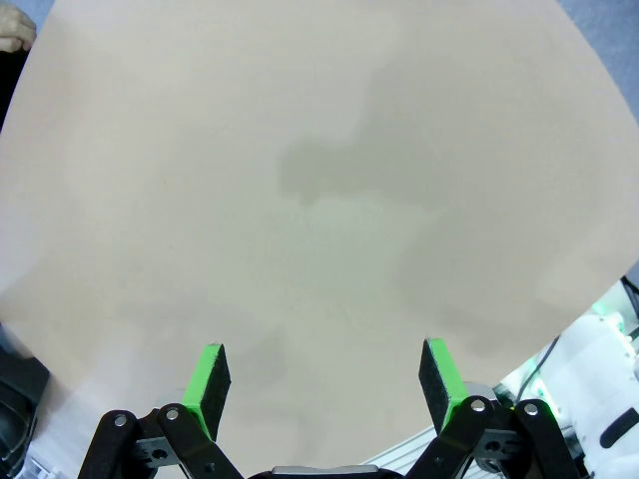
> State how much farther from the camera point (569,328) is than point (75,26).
191 millimeters
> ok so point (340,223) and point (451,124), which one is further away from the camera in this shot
point (340,223)
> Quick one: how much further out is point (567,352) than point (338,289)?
107 millimeters
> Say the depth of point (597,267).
271 millimeters
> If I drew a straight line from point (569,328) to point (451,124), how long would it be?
378 millimeters
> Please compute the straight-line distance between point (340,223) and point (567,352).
400 millimeters
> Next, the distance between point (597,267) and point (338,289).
251 millimeters
